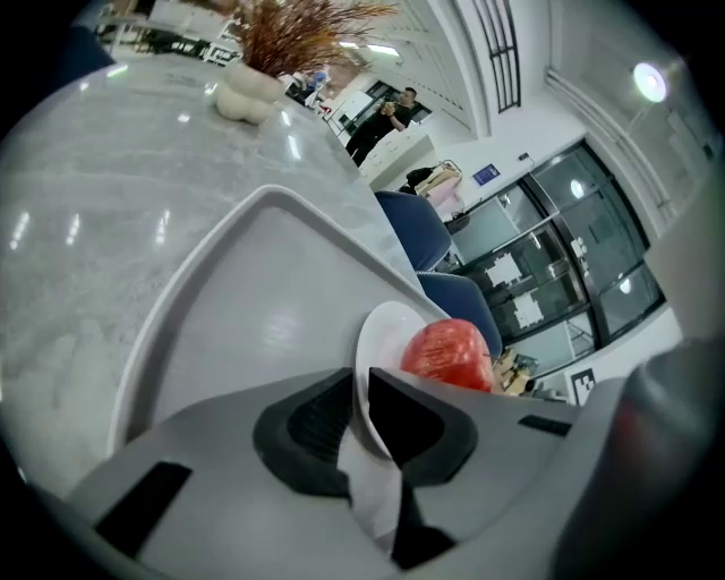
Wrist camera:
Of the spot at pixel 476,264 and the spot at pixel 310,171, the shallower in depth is the spot at pixel 310,171.
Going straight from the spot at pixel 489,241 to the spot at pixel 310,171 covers 11.0 ft.
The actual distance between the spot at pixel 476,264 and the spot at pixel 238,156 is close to 11.1 ft.
